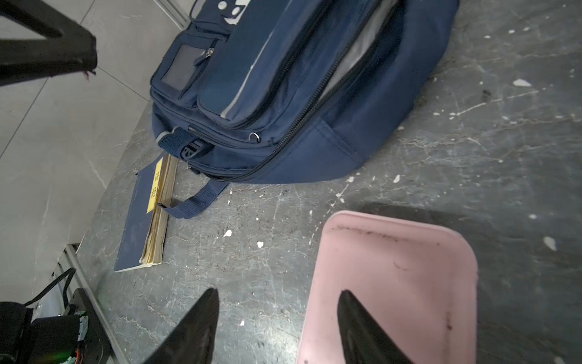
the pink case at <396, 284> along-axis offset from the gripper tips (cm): 2.2
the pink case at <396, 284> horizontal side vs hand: right
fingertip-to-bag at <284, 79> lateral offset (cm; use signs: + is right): +0.7
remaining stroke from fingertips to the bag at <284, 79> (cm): 13.6
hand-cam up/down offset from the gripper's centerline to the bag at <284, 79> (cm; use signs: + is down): -8.2
